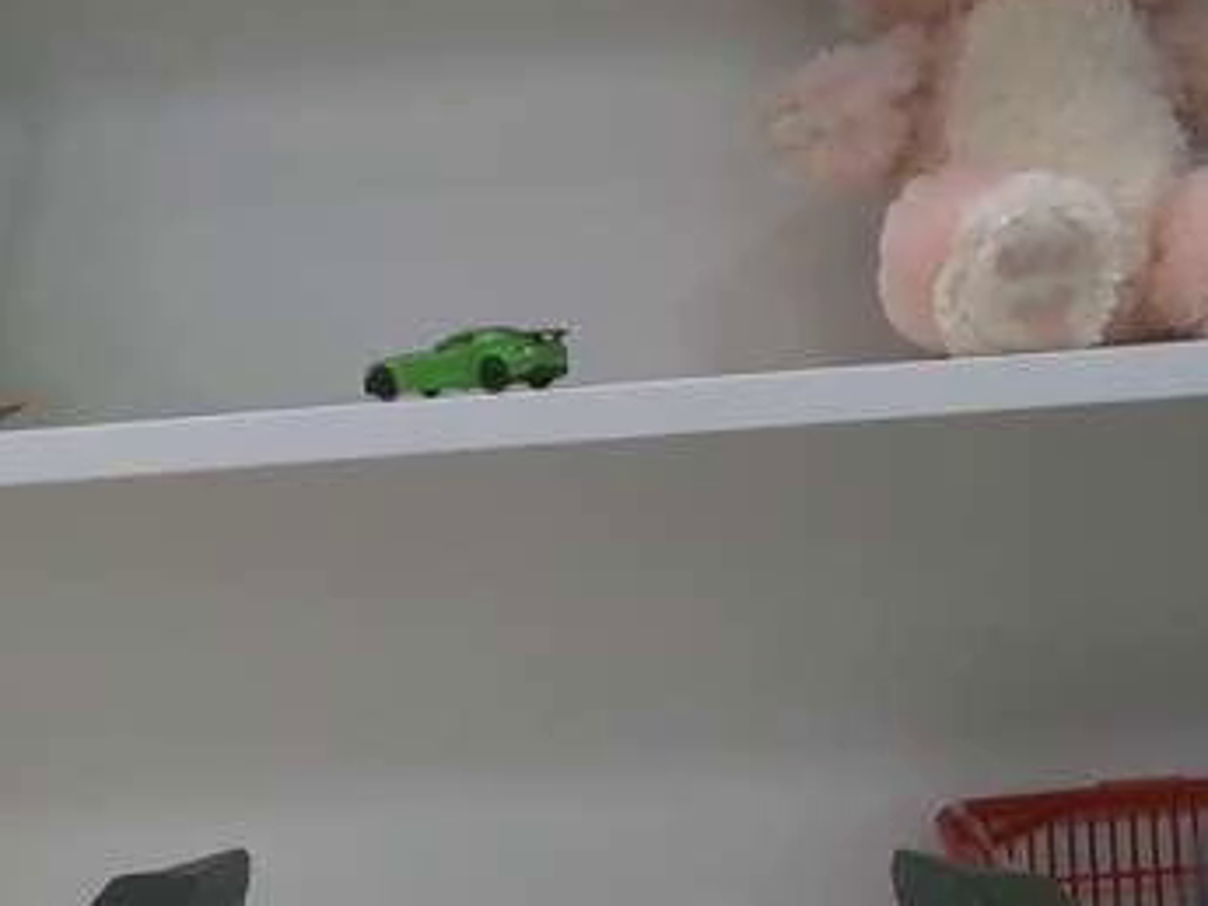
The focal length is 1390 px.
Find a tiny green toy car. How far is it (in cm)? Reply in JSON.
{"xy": [491, 358], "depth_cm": 50.9}
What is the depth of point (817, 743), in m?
0.726
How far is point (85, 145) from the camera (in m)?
0.690
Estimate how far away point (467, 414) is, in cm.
46.7
